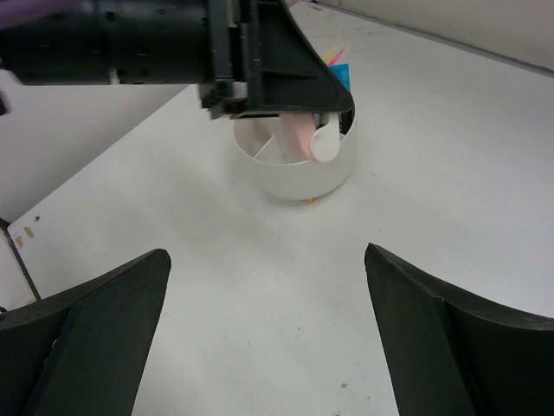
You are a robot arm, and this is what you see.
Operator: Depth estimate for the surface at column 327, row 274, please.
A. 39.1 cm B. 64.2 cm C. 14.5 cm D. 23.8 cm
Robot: A
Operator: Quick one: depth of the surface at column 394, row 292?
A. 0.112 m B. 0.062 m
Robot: A
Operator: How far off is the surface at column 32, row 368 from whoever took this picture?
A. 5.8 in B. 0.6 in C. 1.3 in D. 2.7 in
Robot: D
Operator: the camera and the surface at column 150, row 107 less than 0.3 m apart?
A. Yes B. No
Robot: B
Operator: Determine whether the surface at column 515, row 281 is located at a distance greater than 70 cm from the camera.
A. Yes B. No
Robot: B
